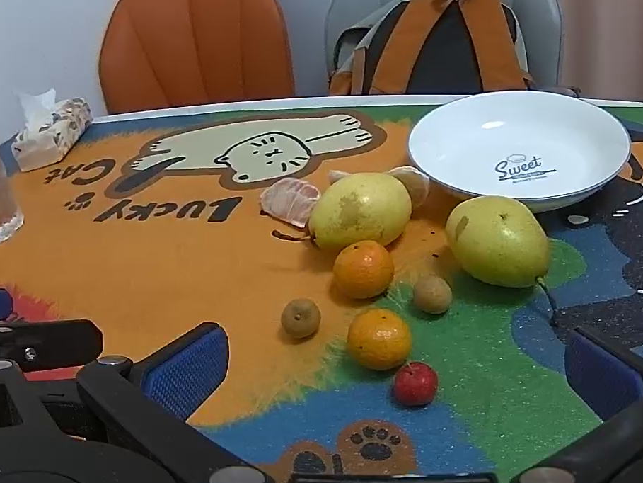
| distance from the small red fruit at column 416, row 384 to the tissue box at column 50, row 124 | 70.2 cm |
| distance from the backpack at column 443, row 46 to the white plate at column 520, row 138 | 40.5 cm |
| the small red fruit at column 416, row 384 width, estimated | 2.7 cm |
